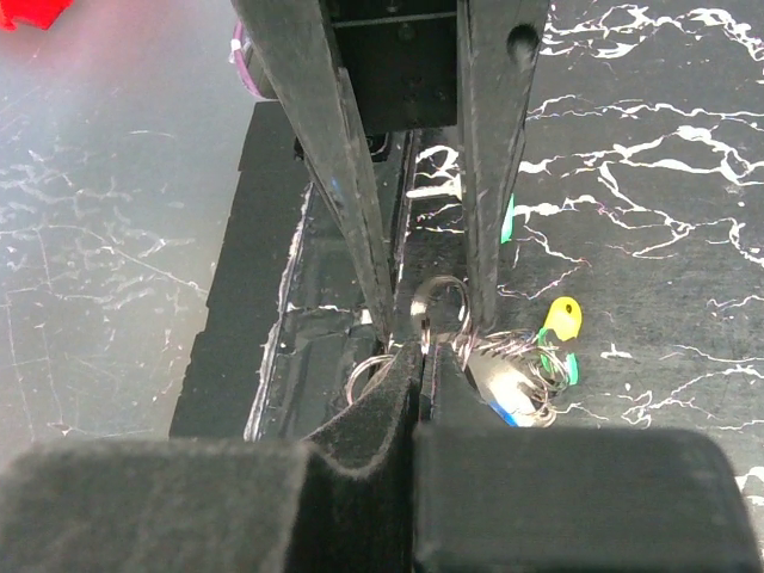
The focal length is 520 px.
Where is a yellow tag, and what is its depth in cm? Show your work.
Position in the image: (562, 321)
Edge pixels: (557, 336), (572, 299)
Size in the image = √((572 − 557)² + (336 − 299)²) = 40 px
Real size ≈ 2.3 cm
Depth = focal length × real size / size in the image = 520 × 2.3 / 40 = 29.9 cm
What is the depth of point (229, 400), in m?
0.311
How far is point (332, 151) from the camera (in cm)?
13.3
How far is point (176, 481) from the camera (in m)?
0.032
